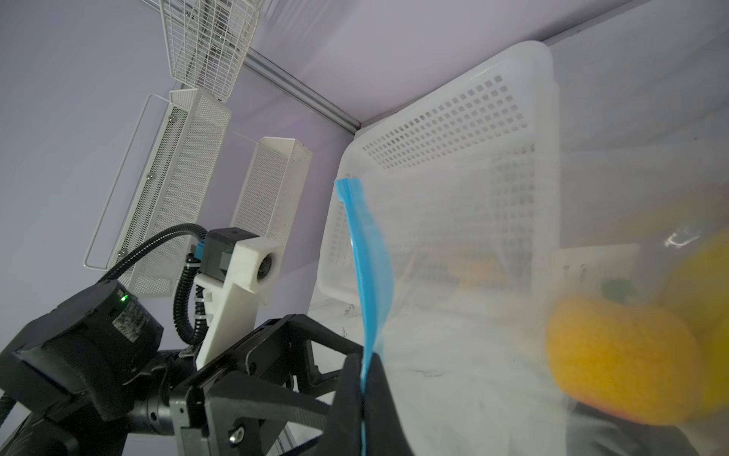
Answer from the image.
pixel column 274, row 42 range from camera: 542 millimeters.
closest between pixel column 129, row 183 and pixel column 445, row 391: Pixel column 445, row 391.
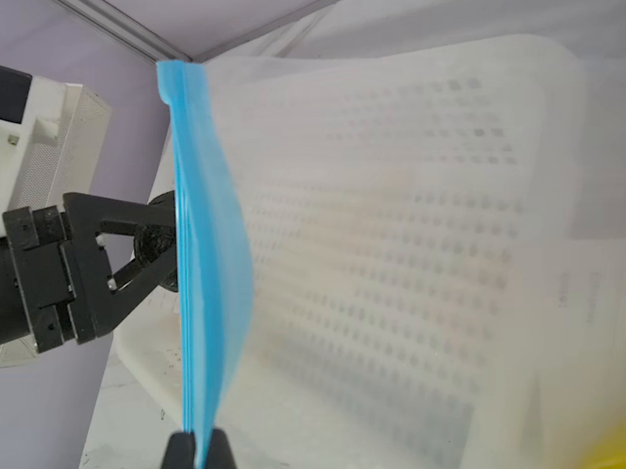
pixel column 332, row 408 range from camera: 363 millimeters.
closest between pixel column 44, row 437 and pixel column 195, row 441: Pixel column 195, row 441.
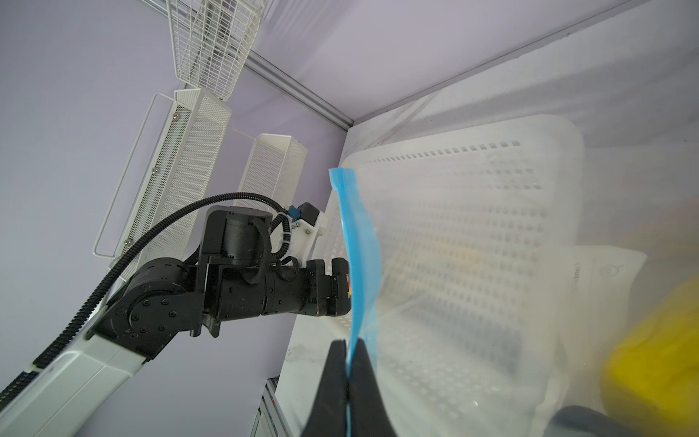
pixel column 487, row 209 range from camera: 322 millimeters.
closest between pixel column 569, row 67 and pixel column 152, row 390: Pixel column 569, row 67.
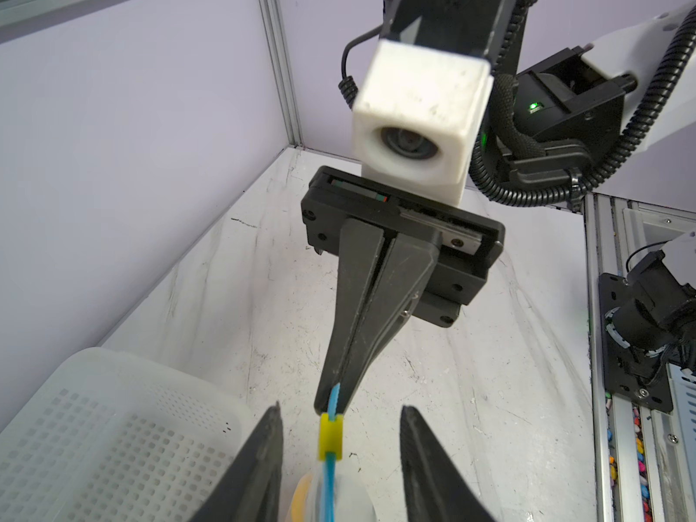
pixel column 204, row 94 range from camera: 558 millimeters.
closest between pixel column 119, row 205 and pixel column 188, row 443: Pixel column 188, row 443.
